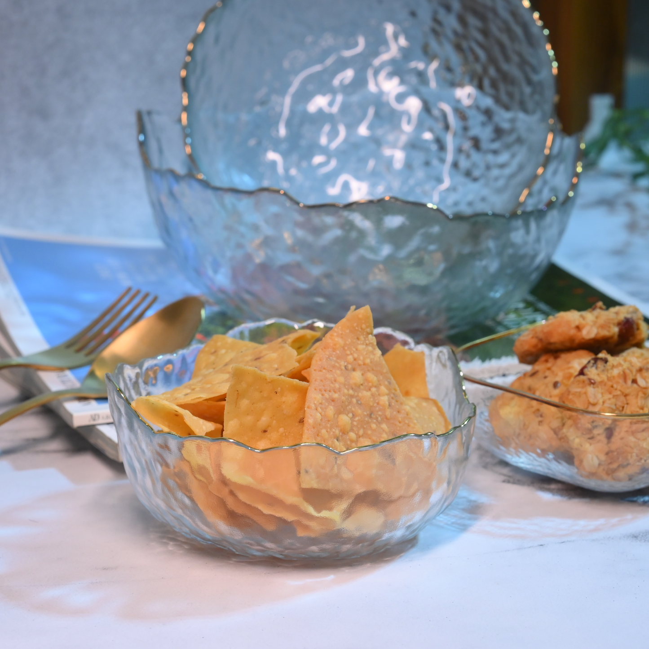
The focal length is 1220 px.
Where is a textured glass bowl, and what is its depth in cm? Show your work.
Pixel: (352, 245)
Opposite edges: (157, 226), (547, 262)
Size in the image = √((547 − 157)² + (262 − 226)²) = 392 px
Actual size ≈ 19.3 cm
Distance from the camera = focal length × actual size / size in the image = 1220 × 19.3 / 392 = 60.1 cm
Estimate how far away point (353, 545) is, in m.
0.43
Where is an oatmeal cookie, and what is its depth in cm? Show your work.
Pixel: (584, 333)
Opposite edges: (514, 345), (645, 322)
Size in the image = √((645 − 514)² + (345 − 322)²) = 133 px
Actual size ≈ 5.4 cm
Distance from the camera = focal length × actual size / size in the image = 1220 × 5.4 / 133 = 49.5 cm
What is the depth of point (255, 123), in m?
0.80
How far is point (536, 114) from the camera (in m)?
0.77
